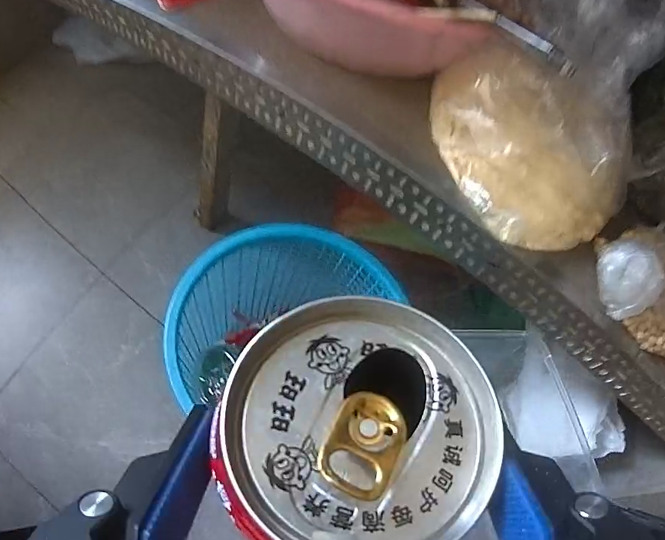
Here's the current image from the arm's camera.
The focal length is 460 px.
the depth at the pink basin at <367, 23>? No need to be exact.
13 inches.

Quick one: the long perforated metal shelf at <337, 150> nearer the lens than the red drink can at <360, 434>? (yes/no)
No.

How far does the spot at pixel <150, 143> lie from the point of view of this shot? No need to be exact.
30 inches.

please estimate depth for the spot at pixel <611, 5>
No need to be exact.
11 inches.

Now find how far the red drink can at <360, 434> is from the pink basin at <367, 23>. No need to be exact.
13 inches.

